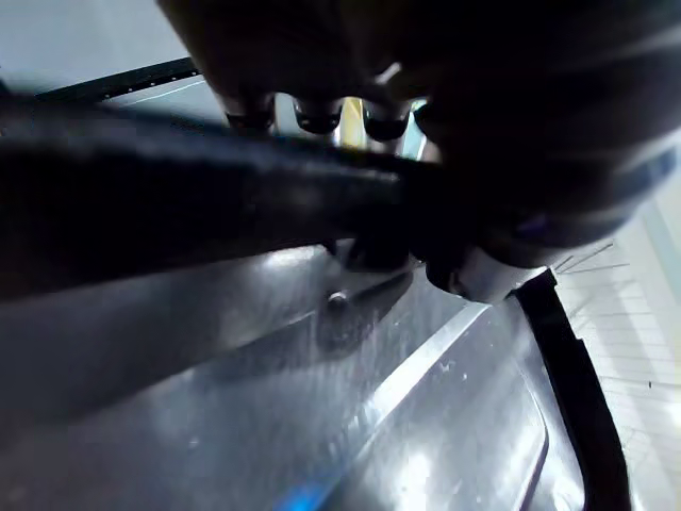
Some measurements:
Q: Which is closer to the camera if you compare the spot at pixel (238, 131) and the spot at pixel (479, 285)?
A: the spot at pixel (238, 131)
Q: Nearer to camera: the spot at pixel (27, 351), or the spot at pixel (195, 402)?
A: the spot at pixel (27, 351)
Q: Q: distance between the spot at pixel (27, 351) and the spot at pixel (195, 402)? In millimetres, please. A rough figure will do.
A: roughly 44 millimetres
